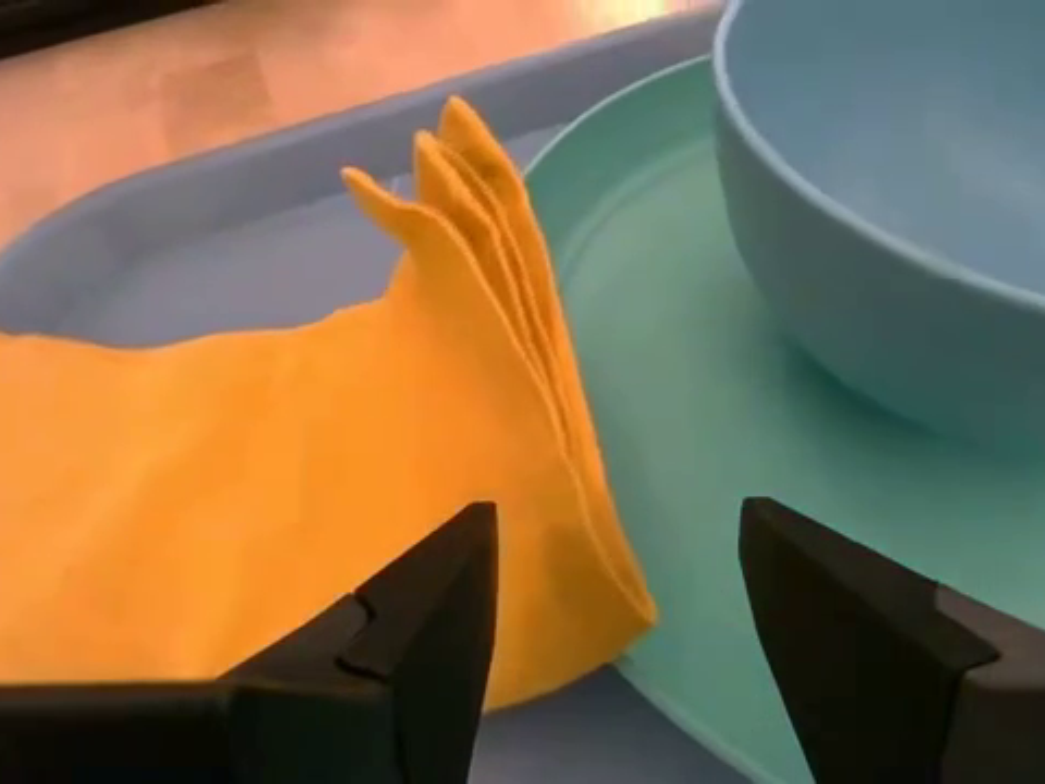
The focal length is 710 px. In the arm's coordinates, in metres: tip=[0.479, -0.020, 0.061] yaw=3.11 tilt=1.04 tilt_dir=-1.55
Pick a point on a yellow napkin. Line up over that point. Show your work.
Yellow napkin: pixel (123, 504)
Going straight down, the gripper lands at: (614, 559)
Offset right in the image ≈ -0.120 m
Offset up in the image ≈ 0.035 m
Image right, in the arm's axes = (cos(yaw), sin(yaw)) = (cos(3.11), sin(3.11)) = (-1.000, 0.032)
Image up, in the arm's axes = (-sin(yaw), cos(yaw)) = (-0.032, -1.000)
Move = offset right × image right + offset up × image up = -0.120 × (-1.000, 0.032) + 0.035 × (-0.032, -1.000) = (0.119, -0.039) m
Target = tip + move = (0.479, -0.020) + (0.119, -0.039) = (0.598, -0.059) m
Distance to move = √(0.119² + (-0.039)²) = 0.125 m
Lined up before the move (within 0.02 m)? 0.125 ≥ 0.02, so no
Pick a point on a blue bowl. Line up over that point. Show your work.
Blue bowl: pixel (980, 144)
Going straight down, the gripper lands at: (614, 559)
Offset right in the image ≈ 0.103 m
Offset up in the image ≈ 0.111 m
Image right, in the arm's axes = (cos(yaw), sin(yaw)) = (cos(3.11), sin(3.11)) = (-1.000, 0.032)
Image up, in the arm's axes = (-sin(yaw), cos(yaw)) = (-0.032, -1.000)
Move = offset right × image right + offset up × image up = 0.103 × (-1.000, 0.032) + 0.111 × (-0.032, -1.000) = (-0.107, -0.108) m
Target = tip + move = (0.479, -0.020) + (-0.107, -0.108) = (0.372, -0.128) m
Distance to move = √((-0.107)² + (-0.108)²) = 0.152 m
Lined up before the move (within 0.02 m)? 0.152 ≥ 0.02, so no
